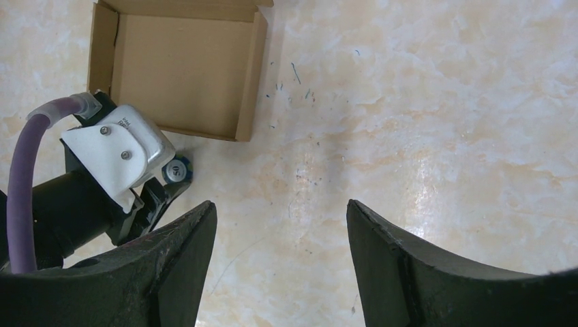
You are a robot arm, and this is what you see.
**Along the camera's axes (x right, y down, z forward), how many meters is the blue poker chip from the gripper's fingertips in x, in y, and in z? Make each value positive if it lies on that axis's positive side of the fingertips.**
(-0.129, -0.015, 0.201)

